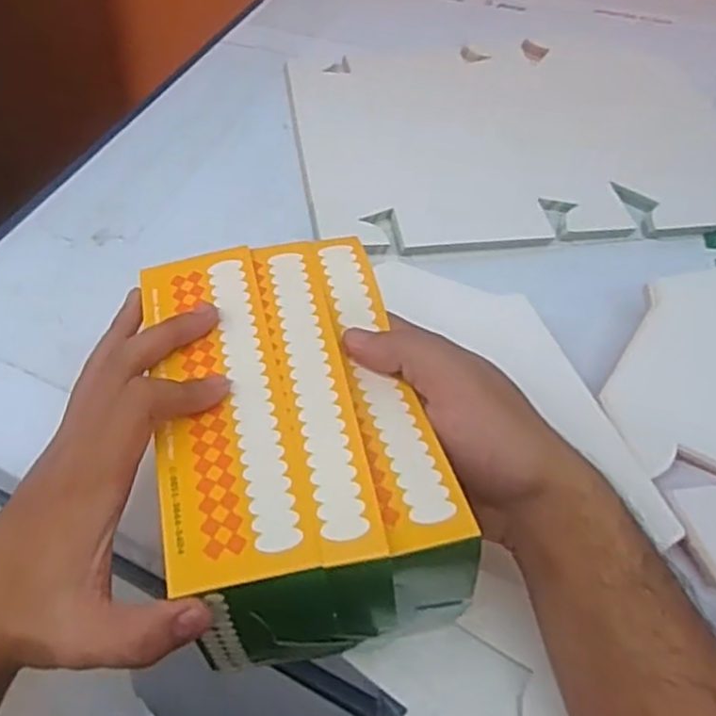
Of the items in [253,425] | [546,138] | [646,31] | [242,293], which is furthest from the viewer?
[646,31]

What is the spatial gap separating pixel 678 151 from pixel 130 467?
0.51m

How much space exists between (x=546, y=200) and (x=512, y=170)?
37mm

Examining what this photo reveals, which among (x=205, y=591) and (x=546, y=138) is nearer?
(x=205, y=591)

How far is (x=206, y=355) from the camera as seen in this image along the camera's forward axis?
347 millimetres

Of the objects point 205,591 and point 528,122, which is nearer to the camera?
point 205,591

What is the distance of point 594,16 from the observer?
0.79m

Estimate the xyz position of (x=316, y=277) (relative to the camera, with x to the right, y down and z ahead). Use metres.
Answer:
(-0.023, -0.041, 0.374)

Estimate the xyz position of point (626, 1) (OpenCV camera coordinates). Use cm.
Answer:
(28.2, -38.6, 81.9)

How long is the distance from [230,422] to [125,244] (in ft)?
0.91

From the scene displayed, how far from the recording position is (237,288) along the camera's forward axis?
14.54 inches

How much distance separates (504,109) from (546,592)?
43.6cm

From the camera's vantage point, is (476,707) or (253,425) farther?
(476,707)

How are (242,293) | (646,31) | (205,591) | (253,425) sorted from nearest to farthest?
(205,591)
(253,425)
(242,293)
(646,31)

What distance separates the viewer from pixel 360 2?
81.3 cm

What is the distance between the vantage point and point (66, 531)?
30.5cm

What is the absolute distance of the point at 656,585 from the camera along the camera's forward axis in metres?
0.33

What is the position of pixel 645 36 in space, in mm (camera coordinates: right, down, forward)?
(280, -323, 766)

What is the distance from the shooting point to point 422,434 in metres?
0.33

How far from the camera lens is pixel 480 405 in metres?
0.33

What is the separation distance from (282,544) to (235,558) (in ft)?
0.06

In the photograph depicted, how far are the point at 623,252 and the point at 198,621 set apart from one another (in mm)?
400

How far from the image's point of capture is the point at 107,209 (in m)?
0.56
